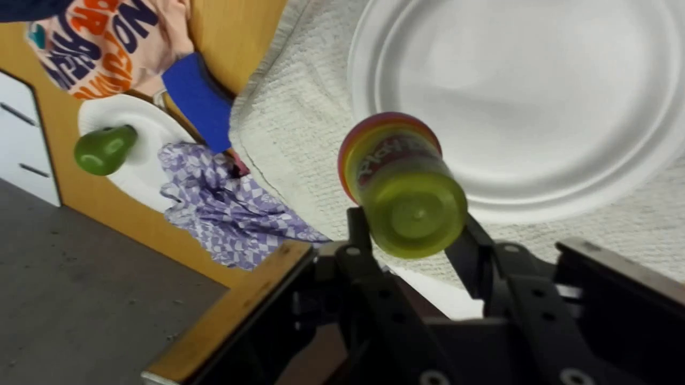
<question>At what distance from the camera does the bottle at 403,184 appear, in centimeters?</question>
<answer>13.5 cm</answer>
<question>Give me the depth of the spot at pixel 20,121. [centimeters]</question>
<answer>60.2 cm</answer>
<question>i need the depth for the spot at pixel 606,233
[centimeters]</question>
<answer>25.4 cm</answer>
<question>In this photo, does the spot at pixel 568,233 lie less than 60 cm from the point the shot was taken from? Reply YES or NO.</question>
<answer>YES</answer>
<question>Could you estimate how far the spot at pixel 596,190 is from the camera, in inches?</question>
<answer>8.9 in</answer>
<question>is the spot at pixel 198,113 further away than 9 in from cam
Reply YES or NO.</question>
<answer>YES</answer>
